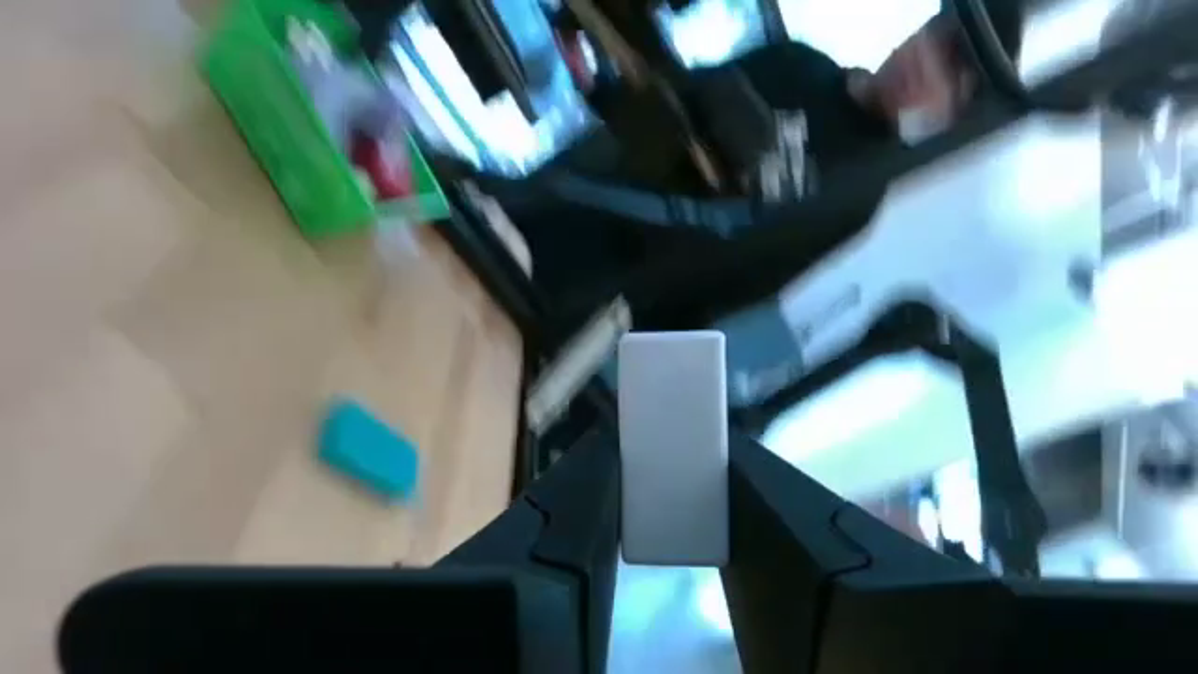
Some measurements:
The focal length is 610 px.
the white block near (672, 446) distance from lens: 0.09m.
